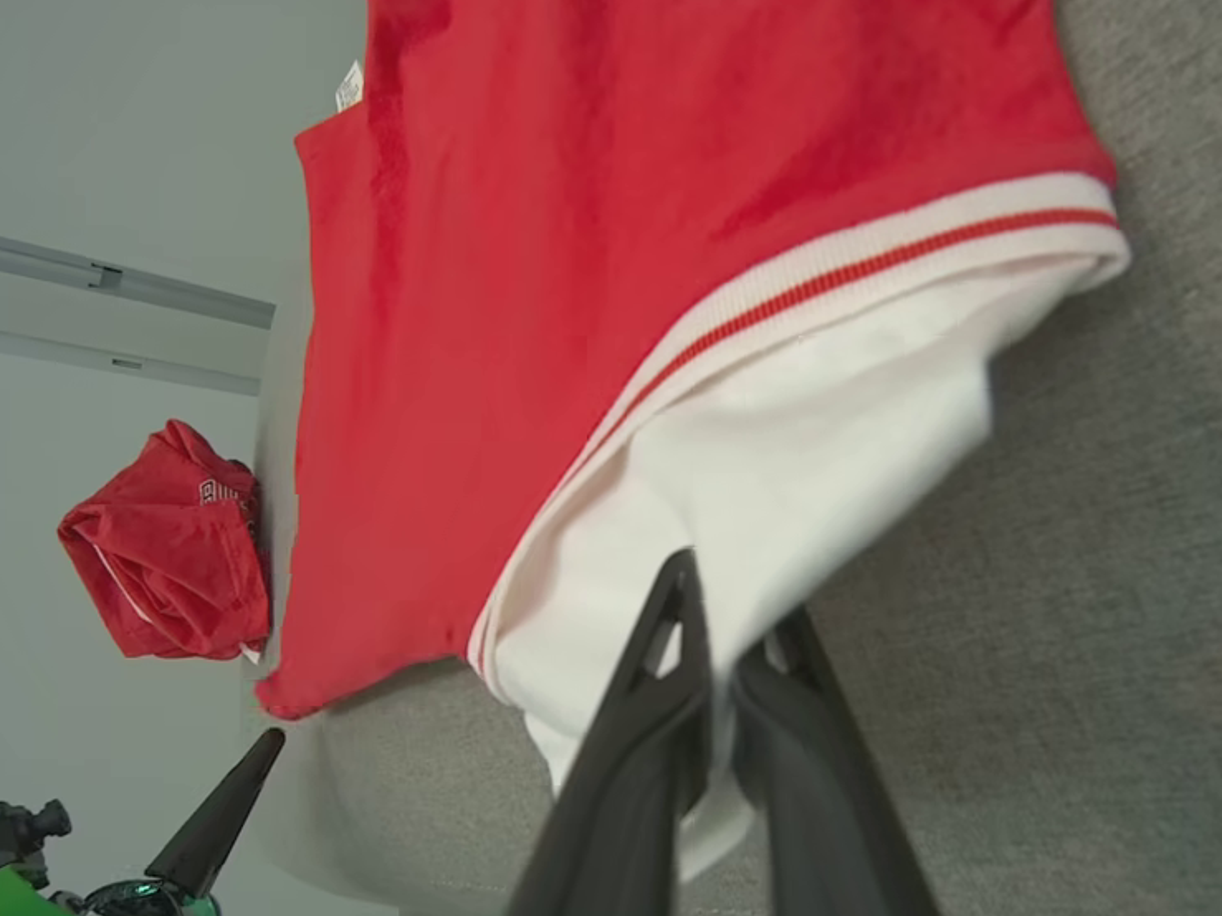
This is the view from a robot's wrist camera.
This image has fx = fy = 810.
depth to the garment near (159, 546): 46.2 centimetres
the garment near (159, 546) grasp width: 10.5 centimetres
